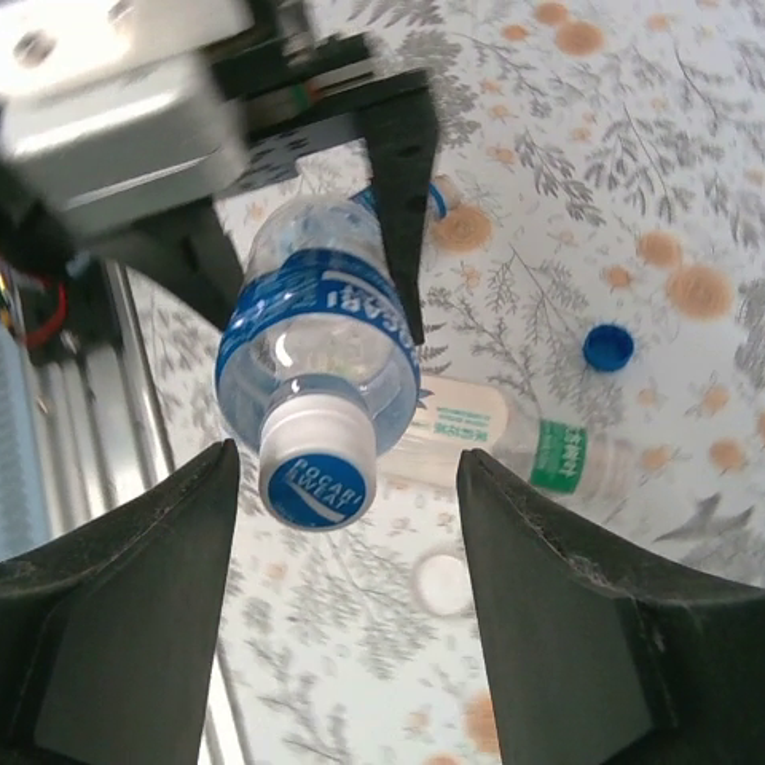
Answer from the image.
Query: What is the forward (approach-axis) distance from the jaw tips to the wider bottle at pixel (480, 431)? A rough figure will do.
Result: 12cm.
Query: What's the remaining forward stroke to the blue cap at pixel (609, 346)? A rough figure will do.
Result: Around 21cm to go.
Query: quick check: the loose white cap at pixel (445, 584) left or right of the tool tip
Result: Pretty sure it's right.
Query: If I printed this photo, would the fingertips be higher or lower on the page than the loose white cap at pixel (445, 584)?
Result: In the photo, the fingertips appear higher than the loose white cap at pixel (445, 584).
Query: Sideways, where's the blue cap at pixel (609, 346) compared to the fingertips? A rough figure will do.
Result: 17cm right, more or less.
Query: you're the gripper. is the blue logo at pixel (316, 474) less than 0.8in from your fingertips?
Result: yes
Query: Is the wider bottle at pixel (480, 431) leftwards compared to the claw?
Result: no
